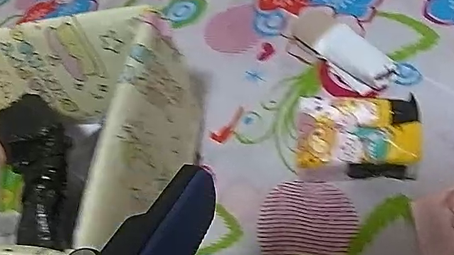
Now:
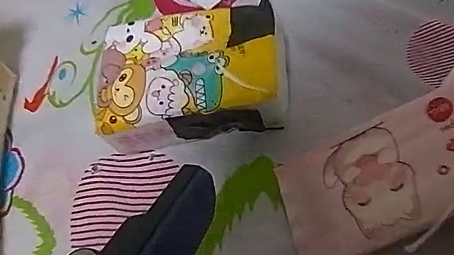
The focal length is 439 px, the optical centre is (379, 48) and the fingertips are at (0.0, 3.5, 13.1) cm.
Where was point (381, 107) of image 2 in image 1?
out of view
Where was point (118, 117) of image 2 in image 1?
[315, 158]
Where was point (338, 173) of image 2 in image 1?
[450, 207]
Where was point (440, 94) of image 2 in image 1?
out of view
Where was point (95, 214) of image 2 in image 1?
[278, 217]
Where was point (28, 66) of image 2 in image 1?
[212, 108]
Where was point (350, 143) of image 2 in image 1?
out of view
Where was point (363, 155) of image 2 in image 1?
out of view
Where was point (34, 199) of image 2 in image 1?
[225, 203]
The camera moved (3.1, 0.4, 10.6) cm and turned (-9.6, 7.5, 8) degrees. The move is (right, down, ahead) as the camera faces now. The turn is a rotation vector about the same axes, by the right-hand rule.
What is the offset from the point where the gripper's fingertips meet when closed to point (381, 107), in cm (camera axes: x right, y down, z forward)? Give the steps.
In image 1: out of view, so can't triangulate
Estimated depth ≈ 16.4 cm
Right of the camera = (x - centre x) * depth / focal length = (381 - 379) * 16.4 / 439 = 0.1 cm
Down from the camera = (y - centre y) * depth / focal length = (107 - 48) * 16.4 / 439 = 2.2 cm
Offset = (right, down, depth) - fingertips = (0.1, 2.2, 16.4) - (0.0, 3.5, 13.1) = (0.1, -1.3, 3.3) cm
Between the fingers? no
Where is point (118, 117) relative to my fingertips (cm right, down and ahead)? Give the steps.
In image 1: (315, 158)
Lens distortion: too large to triangulate
Estimated depth ≈ 13.3 cm
Right of the camera ≈ -9.2 cm
Down from the camera ≈ 2.4 cm
Offset = (right, down, depth) - fingertips = (-9.2, 2.4, 13.3) - (0.0, 3.5, 13.1) = (-9.2, -1.1, 0.2) cm
Between the fingers? no
